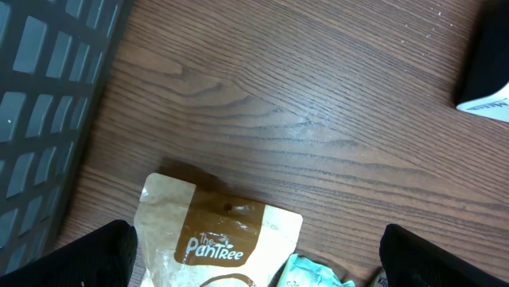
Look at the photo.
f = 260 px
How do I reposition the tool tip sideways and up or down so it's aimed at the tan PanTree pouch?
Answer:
0.032 m to the left, then 0.103 m down
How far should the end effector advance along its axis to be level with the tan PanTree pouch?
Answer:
approx. 0.097 m
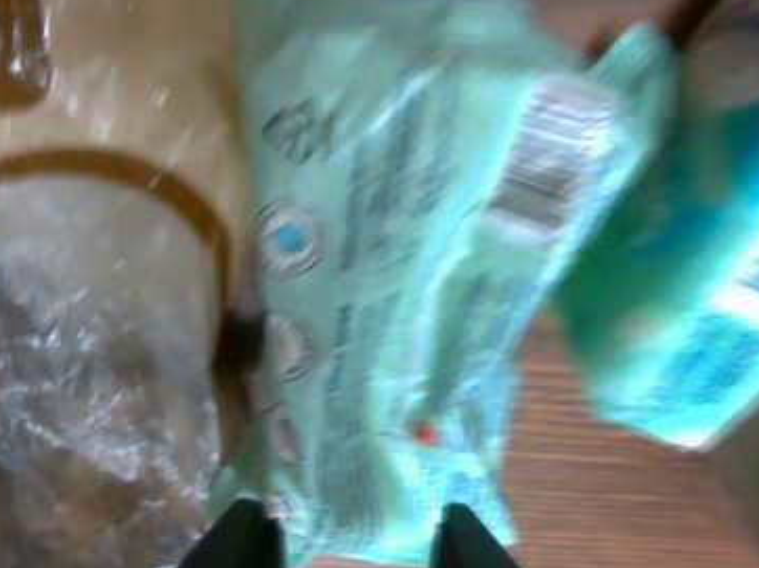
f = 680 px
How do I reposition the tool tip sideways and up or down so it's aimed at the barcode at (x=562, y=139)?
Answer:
0.034 m to the right, then 0.048 m up
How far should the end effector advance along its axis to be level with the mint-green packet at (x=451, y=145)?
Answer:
approx. 0.034 m
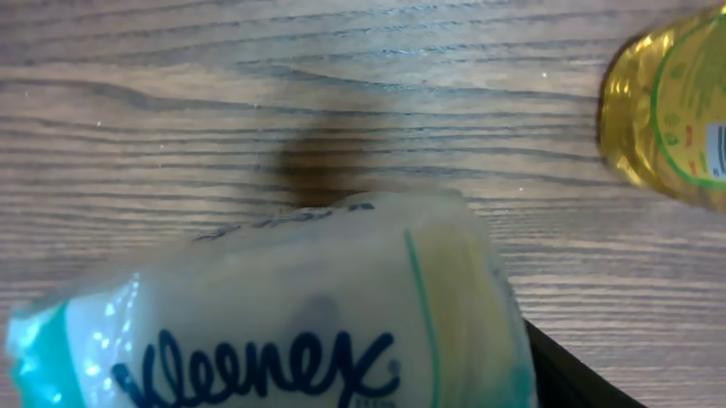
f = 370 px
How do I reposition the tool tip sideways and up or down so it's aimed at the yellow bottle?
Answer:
0.094 m to the right, then 0.055 m up
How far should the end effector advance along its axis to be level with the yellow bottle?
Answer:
approx. 0.047 m
